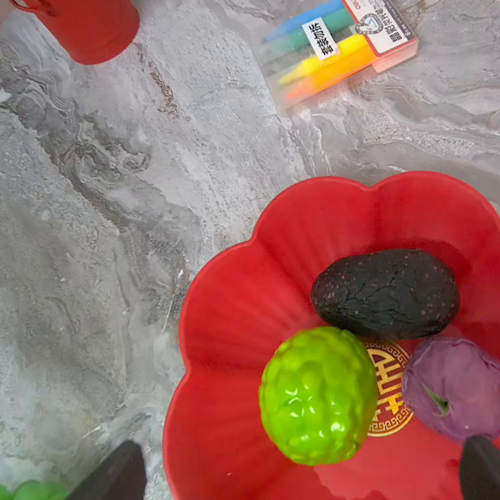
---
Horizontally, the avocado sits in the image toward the right.
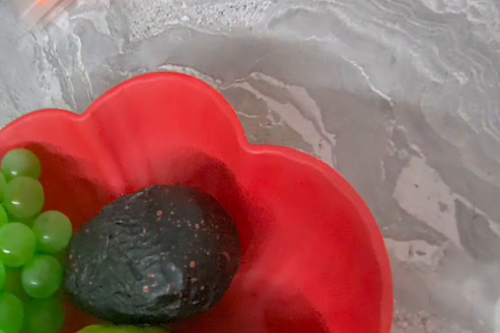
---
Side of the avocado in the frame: left.
